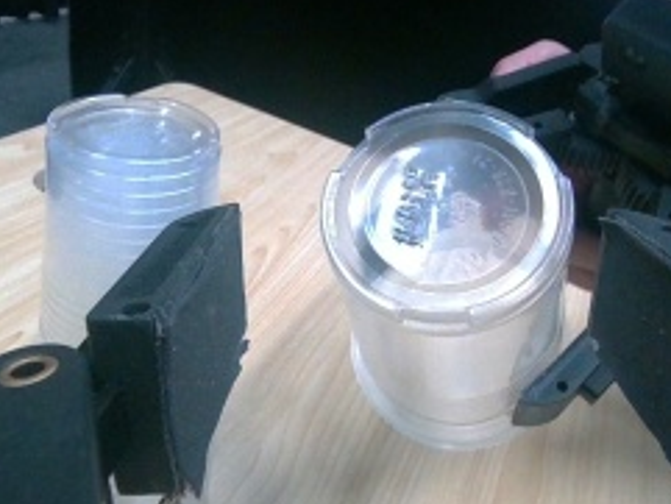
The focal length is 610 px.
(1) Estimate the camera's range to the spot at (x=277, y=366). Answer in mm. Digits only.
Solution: 369
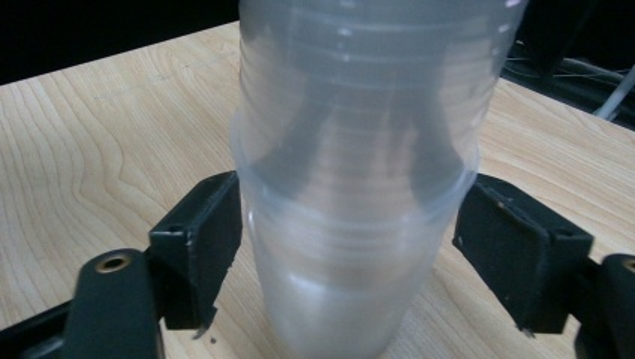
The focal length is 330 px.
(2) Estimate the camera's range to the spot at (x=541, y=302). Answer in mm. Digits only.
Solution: 71
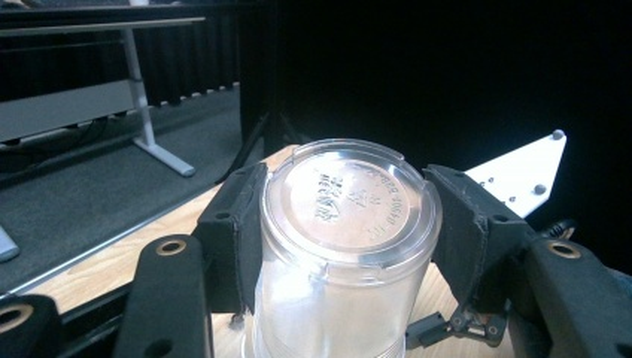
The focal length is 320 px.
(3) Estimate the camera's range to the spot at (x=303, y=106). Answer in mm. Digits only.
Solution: 1544
